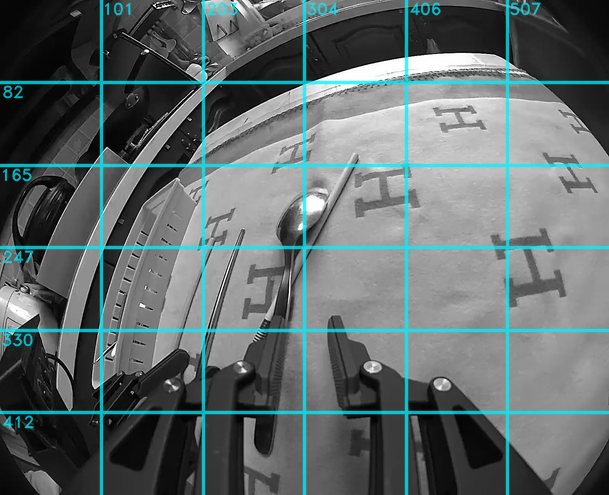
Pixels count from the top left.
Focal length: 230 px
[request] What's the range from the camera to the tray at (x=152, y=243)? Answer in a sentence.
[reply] It's 225 mm away.
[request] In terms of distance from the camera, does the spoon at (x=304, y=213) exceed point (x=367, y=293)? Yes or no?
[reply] Yes
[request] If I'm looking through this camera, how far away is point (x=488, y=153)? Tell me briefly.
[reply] Maybe 123 mm.
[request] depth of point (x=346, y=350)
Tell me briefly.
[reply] Looks like 90 mm.
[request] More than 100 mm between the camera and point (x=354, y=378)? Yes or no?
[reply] No
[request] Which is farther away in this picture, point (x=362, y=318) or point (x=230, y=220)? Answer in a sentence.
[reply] My answer is point (x=230, y=220).
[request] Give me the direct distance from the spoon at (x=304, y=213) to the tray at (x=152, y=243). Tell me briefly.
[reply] About 186 mm, straight-line.
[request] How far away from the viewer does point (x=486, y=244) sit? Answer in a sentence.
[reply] That's 104 mm.
